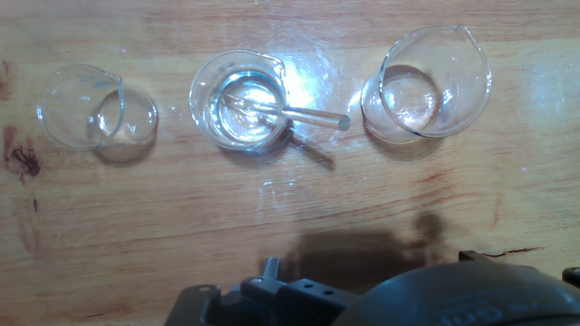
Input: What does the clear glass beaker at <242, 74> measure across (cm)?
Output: About 9.5 centimetres, judging by the image.
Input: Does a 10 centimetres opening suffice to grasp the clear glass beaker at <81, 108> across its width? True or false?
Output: True.
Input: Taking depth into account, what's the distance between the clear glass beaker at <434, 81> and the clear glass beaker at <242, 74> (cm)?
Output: Close to 19.7 centimetres.
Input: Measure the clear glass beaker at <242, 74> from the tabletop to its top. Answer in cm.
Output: It's 2.2 centimetres tall.
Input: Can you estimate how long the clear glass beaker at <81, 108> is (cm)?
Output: It's 12.1 centimetres long.
